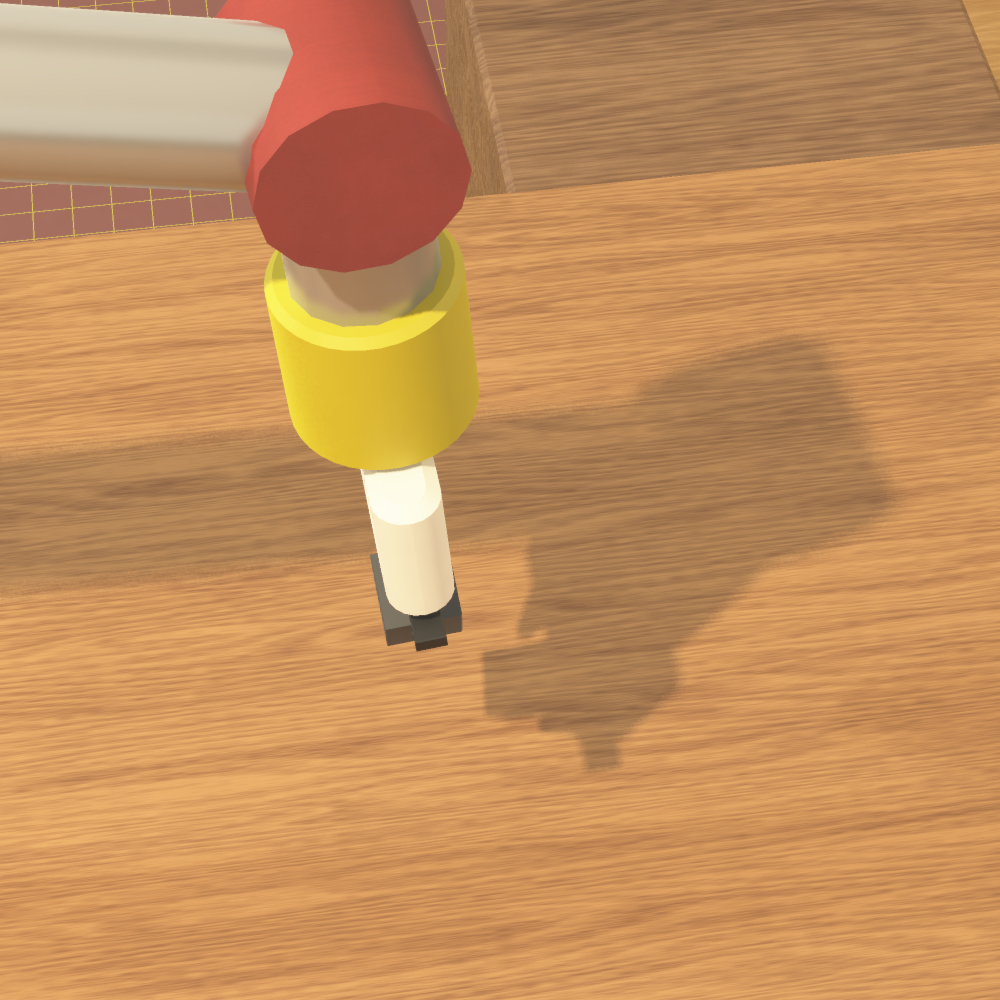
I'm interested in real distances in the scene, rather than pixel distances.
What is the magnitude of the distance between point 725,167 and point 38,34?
28.35 inches

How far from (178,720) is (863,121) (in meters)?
0.563

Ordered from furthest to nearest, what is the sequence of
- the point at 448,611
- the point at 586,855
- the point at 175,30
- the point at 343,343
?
the point at 586,855 > the point at 448,611 > the point at 343,343 > the point at 175,30

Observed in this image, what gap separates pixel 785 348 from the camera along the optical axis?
126.1 centimetres

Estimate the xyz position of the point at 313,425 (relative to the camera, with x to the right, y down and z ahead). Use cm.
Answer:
(-6.3, -2.5, 89.2)

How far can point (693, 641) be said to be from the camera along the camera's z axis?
114.6 centimetres

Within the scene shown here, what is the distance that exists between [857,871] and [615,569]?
183 millimetres

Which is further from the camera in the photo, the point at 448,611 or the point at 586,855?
the point at 586,855

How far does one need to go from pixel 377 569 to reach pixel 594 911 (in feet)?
0.569

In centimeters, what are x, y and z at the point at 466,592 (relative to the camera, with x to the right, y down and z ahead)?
(-1.5, 4.1, 116.3)

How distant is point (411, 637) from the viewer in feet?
3.317

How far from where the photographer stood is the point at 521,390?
1242 mm

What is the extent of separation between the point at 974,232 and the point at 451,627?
43.6 centimetres

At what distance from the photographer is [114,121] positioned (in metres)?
0.765

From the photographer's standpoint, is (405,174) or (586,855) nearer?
(405,174)

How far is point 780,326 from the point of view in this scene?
4.167 feet

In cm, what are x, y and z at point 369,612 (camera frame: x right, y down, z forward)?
(-5.7, 4.9, 115.6)

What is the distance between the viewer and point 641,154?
4.716 feet

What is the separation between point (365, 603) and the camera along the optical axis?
3.803 ft

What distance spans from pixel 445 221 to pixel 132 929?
0.375 meters

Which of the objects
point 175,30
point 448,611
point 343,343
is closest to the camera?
point 175,30

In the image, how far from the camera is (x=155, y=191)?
2.288 meters

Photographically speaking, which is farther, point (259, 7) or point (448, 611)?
point (448, 611)
